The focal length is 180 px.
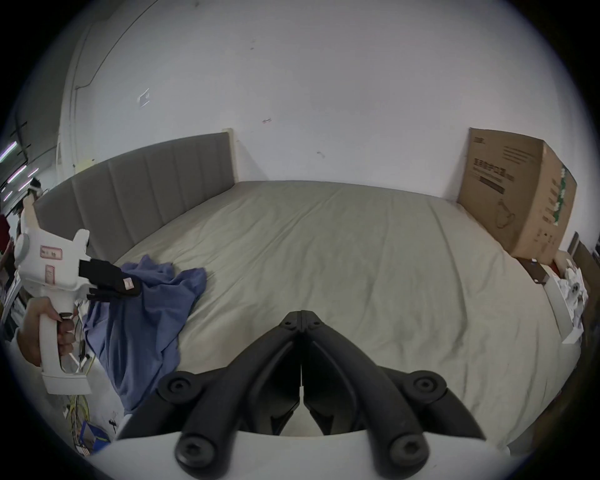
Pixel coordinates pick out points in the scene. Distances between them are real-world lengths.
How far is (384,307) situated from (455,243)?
1.348ft

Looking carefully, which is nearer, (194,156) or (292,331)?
(292,331)

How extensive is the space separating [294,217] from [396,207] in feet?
1.44

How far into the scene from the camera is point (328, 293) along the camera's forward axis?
0.33 m

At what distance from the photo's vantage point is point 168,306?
10.74 inches

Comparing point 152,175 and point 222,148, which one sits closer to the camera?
point 152,175

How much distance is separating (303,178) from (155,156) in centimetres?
82.5

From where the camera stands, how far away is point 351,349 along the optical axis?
0.215 ft

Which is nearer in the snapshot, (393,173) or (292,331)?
(292,331)

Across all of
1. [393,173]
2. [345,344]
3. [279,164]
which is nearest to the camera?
[345,344]

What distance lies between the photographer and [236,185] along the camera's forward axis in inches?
42.20

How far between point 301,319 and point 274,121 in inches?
44.26

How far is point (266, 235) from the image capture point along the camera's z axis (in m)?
0.51

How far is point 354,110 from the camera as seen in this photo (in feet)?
2.51

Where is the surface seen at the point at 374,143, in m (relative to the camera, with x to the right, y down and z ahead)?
(0.413, -0.538, 0.838)

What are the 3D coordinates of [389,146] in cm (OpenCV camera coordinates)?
(49.7, -52.2, 82.0)

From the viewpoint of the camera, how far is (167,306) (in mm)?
272

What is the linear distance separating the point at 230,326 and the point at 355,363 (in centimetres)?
27.4

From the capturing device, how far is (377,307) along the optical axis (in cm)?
29.0

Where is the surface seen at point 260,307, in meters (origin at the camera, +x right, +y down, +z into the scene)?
(-0.072, 0.123, 0.304)

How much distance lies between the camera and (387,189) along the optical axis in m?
0.90

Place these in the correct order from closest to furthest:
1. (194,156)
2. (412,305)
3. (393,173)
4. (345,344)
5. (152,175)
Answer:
(345,344)
(412,305)
(152,175)
(194,156)
(393,173)

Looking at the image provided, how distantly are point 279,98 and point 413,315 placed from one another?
1.17 metres
